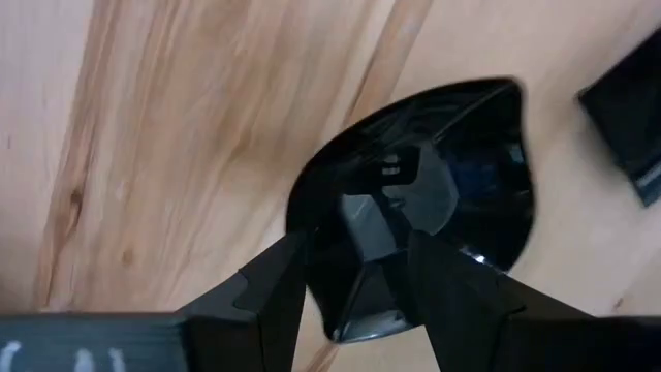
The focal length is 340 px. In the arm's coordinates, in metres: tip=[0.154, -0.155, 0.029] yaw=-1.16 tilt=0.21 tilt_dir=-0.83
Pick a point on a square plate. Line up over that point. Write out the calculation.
Square plate: at (625, 115)
Where the gripper would land: (358, 240)
Error right in the image ≈ 0.112 m
Error up in the image ≈ 0.040 m
Image right, in the arm's axes = (cos(yaw), sin(yaw)) = (cos(-1.16), sin(-1.16)) = (0.399, -0.917)
Image up, in the arm's axes = (-sin(yaw), cos(yaw)) = (0.917, 0.399)
Move = error right · image right + error up · image up = 0.112 · (0.399, -0.917) + 0.040 · (0.917, 0.399) = (0.081, -0.087) m
Goal = tip + move = (0.154, -0.155) + (0.081, -0.087) = (0.235, -0.242) m
Length of the move = √(0.081² + (-0.087)²) = 0.119 m
Lined up already (within 0.02 m)? 0.119 ≥ 0.02, so no
